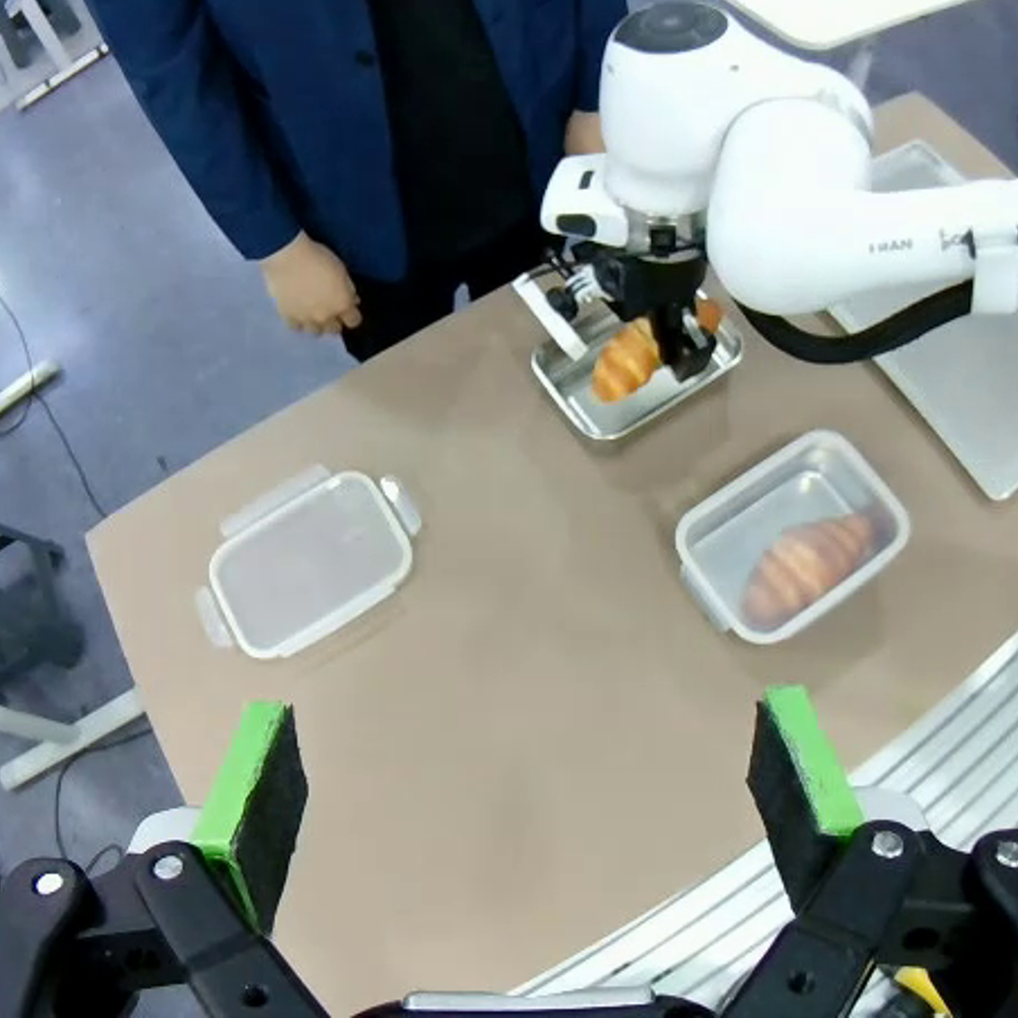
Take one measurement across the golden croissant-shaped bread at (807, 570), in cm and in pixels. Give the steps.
Physical size ≈ 6.3 cm
Opposite edges: (782, 536), (826, 594)
Apparent size = √((826 − 782)² + (594 − 536)²) = 73 px
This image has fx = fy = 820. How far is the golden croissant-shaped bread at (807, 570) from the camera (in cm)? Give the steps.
Depth = focal length × physical size / apparent size = 820 × 6.3 / 73 = 70.8 cm
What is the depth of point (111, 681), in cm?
166.6
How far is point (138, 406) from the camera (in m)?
1.920
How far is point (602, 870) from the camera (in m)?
0.628
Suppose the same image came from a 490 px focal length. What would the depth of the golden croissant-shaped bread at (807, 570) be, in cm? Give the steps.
Depth = focal length × physical size / apparent size = 490 × 6.3 / 73 = 42.3 cm
